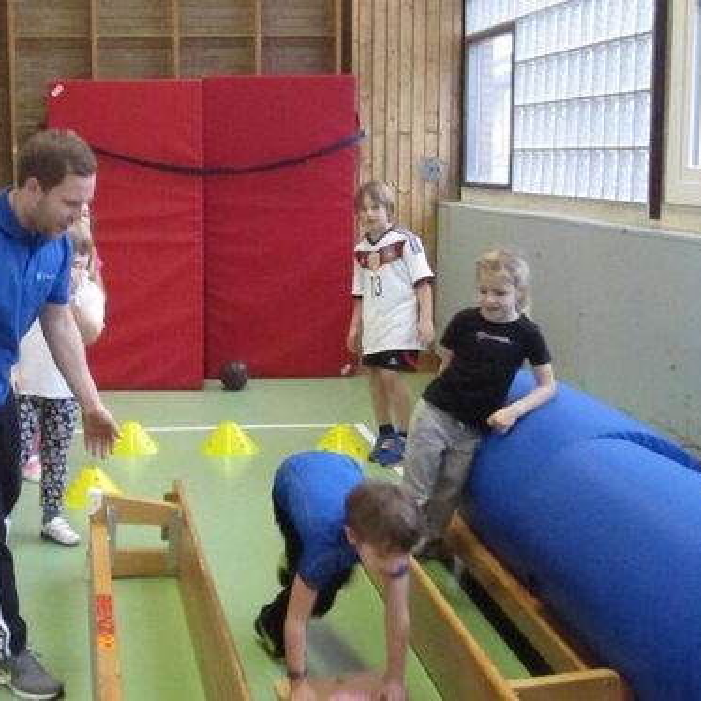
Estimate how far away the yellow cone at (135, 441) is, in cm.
616.4
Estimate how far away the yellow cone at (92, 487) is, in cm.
531.2
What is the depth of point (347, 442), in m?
6.082
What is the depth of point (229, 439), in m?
6.145
